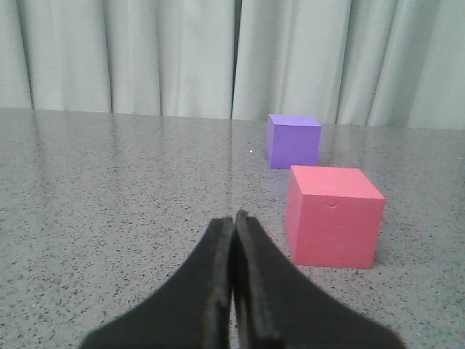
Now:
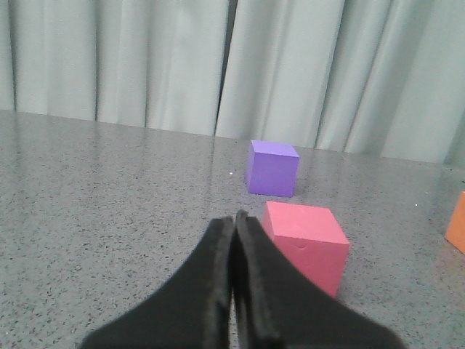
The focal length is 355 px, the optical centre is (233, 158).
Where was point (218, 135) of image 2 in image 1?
[235, 118]
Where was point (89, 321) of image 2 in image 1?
[117, 291]
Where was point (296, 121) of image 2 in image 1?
[314, 97]
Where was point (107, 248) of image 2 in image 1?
[131, 224]
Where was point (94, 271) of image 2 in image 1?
[119, 245]
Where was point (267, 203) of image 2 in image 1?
[293, 167]
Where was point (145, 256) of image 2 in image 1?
[170, 229]
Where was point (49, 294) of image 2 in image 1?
[74, 268]
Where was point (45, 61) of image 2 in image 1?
[57, 56]
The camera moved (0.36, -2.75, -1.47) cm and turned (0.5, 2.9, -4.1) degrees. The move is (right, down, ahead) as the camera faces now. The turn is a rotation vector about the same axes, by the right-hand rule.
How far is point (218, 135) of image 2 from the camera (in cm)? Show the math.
Same point in image 1: (235, 118)
Lens distortion: small
Corrected for the turn = (235, 118) rotated by (-0.5, -2.9, 4.1) degrees = (220, 121)
Shift in y = 121 − 135 = -14 px
Pixels from centre = 121 − 158 = -37 px
Depth = (focal length × move down − pixels from centre × move ahead) ÷ shift = (355 × (-2.75) − (-37) × (-1.47)) ÷ (-14) = (-976.25 − 54.39) ÷ (-14) = -1030.64 ÷ (-14) = 73.6 cm
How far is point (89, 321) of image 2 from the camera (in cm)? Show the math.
Same point in image 1: (117, 291)
Lens distortion: small
Corrected for the turn = (117, 291) rotated by (-0.5, -2.9, 4.1) degrees = (87, 288)
Shift in y = 288 − 321 = -33 px
Pixels from centre = 288 − 158 = 130 px
Depth = (focal length × move down − pixels from centre × move ahead) ÷ shift = (355 × (-2.75) − 130 × (-1.47)) ÷ (-33) = (-976.25 − (-191.1)) ÷ (-33) = -785.15 ÷ (-33) = 23.8 cm
